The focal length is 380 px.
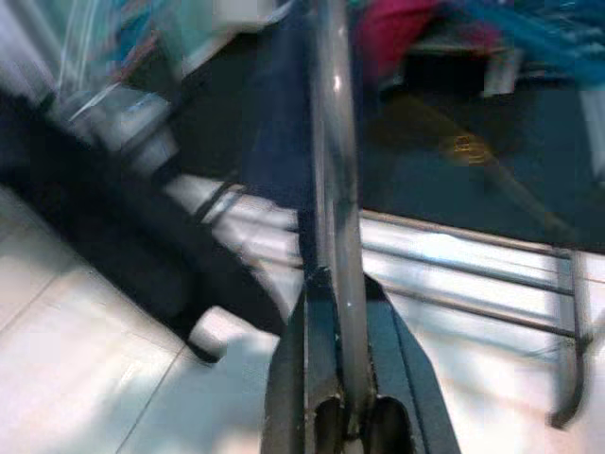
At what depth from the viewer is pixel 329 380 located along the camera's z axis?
68mm

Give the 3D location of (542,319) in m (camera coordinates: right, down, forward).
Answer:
(0.588, 0.235, 0.940)

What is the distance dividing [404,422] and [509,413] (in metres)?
0.954

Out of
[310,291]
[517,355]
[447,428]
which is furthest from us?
[517,355]

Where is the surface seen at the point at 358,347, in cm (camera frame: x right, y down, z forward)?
(1.0, 2.2, 7.0)

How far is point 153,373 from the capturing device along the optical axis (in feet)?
3.295

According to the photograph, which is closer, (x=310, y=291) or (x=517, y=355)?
(x=310, y=291)

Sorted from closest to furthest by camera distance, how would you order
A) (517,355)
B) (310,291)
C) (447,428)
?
(447,428)
(310,291)
(517,355)

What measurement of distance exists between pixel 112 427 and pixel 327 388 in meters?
1.079

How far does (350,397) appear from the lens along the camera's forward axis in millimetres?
68

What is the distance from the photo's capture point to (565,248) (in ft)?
3.443

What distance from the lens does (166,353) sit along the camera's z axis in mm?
1037

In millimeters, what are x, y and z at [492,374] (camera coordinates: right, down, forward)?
(438, 345, 879)

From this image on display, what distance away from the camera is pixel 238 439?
871 millimetres

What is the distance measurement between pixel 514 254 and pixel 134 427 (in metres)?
1.082

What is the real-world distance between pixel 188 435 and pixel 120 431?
0.567 ft

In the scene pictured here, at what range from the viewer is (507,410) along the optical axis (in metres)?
0.833

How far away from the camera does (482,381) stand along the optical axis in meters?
0.872

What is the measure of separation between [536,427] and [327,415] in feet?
3.192

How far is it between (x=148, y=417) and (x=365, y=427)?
103.7 cm

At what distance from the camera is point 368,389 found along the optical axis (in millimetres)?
68

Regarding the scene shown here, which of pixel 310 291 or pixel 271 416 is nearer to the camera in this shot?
pixel 271 416
